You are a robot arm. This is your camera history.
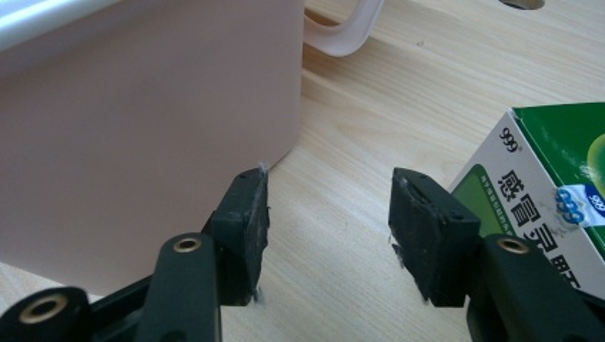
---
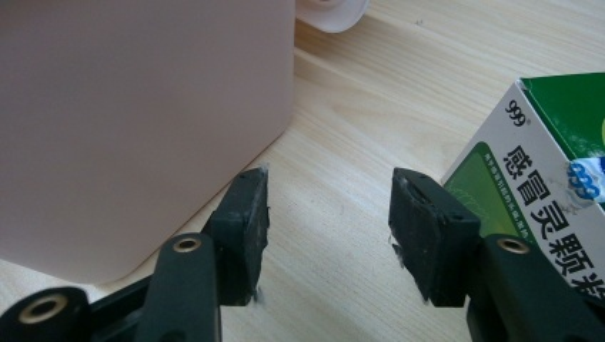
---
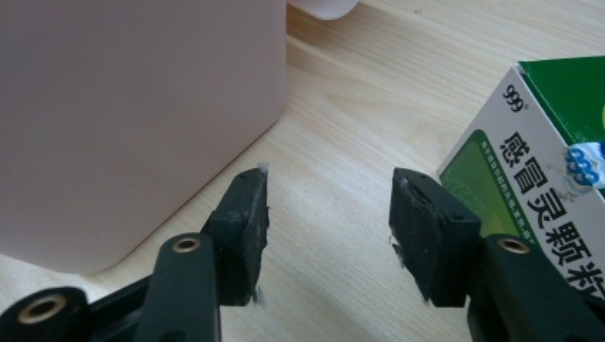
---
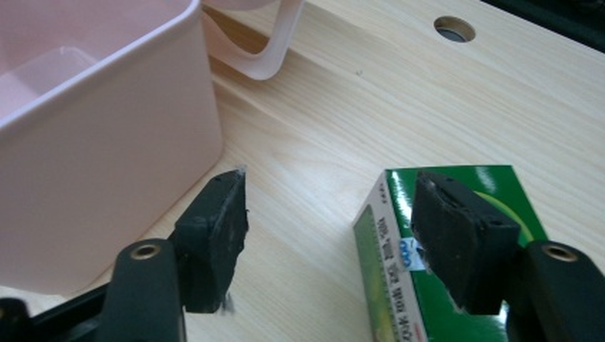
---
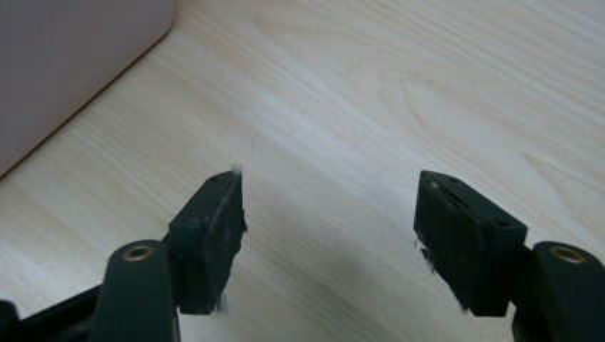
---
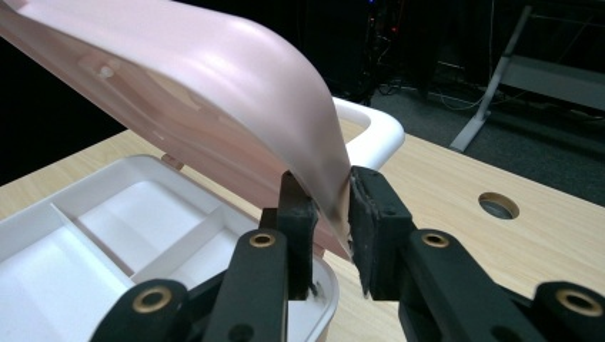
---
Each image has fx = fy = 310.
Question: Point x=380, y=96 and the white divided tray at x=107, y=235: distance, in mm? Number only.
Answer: 1925

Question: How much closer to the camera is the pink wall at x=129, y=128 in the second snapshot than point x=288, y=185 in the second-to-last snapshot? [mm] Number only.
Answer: 29

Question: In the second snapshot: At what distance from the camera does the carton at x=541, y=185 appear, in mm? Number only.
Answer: 109

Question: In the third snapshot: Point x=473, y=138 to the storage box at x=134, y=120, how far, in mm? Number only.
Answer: 140

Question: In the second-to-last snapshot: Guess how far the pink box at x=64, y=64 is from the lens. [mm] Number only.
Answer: 123

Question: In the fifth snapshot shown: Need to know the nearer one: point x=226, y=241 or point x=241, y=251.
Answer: point x=226, y=241

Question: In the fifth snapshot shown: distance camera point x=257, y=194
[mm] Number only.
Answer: 136

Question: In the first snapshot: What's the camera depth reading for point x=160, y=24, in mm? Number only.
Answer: 98

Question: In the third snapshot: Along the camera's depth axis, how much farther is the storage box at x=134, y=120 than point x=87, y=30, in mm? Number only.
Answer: 27

